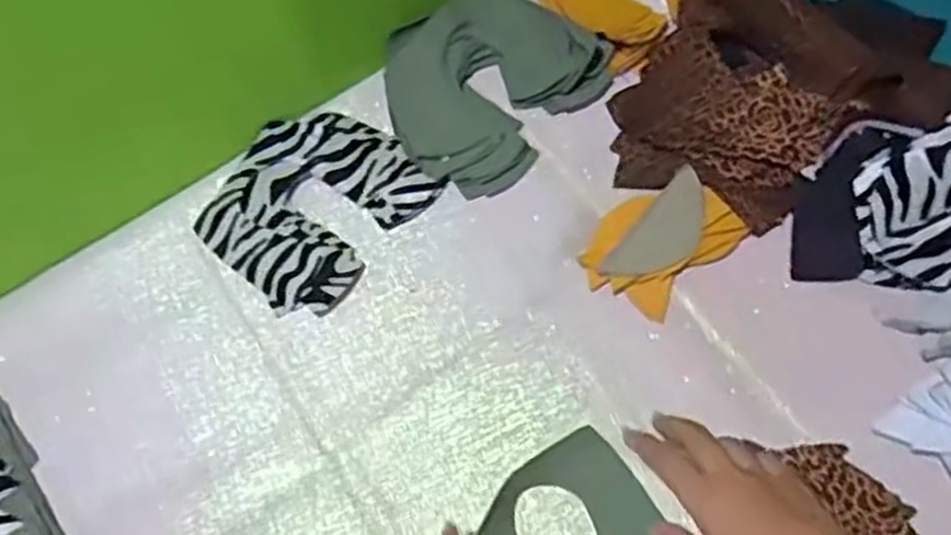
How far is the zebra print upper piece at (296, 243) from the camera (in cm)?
65.8
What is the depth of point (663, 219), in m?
0.597
